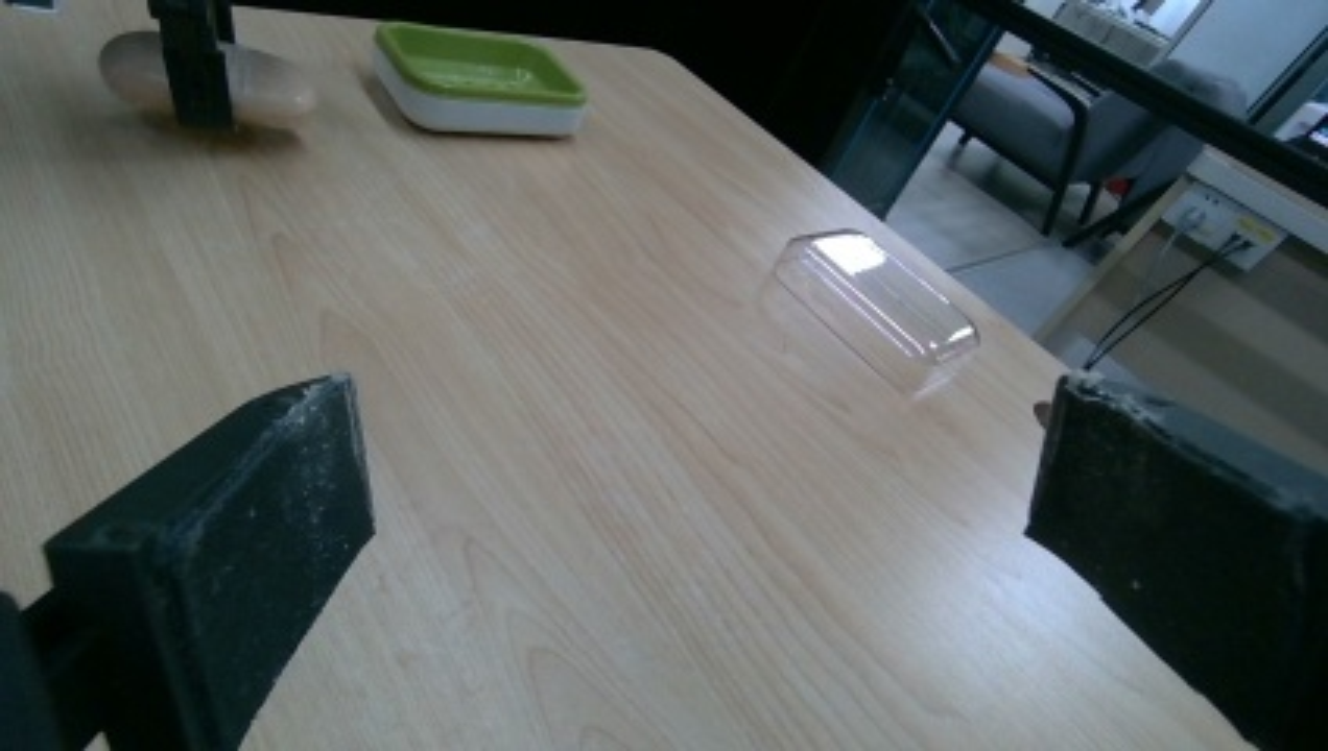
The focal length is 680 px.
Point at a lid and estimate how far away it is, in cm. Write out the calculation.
Pixel: (869, 308)
Endpoints: (801, 235), (947, 367)
Apparent size = √((947 - 801)² + (367 - 235)²) = 197 px
Physical size ≈ 13.2 cm
Depth = focal length × physical size / apparent size = 680 × 13.2 / 197 = 45.6 cm
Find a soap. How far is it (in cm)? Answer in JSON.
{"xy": [264, 98], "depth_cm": 34.6}
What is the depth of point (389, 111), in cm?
44.7
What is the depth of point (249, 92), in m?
0.34
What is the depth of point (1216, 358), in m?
1.23
